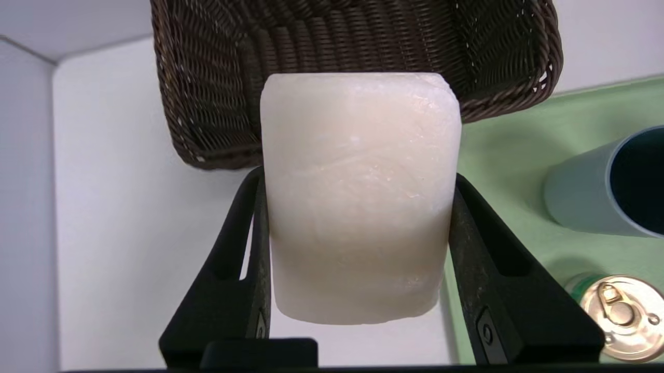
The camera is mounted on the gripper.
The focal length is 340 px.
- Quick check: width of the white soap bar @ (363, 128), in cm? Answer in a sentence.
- Measured across, the white soap bar @ (363, 128) comes to 6.2 cm.
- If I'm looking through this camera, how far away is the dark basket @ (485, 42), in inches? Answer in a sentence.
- From the viewpoint of this photo, the dark basket @ (485, 42) is 11.9 in away.
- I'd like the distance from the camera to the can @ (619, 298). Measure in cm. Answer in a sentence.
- In this image, the depth of the can @ (619, 298) is roughly 25.8 cm.
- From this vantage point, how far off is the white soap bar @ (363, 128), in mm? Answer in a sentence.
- The white soap bar @ (363, 128) sits 102 mm from the camera.
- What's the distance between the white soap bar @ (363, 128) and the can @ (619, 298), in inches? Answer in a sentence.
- The white soap bar @ (363, 128) and the can @ (619, 298) sit about 11.2 in from each other.
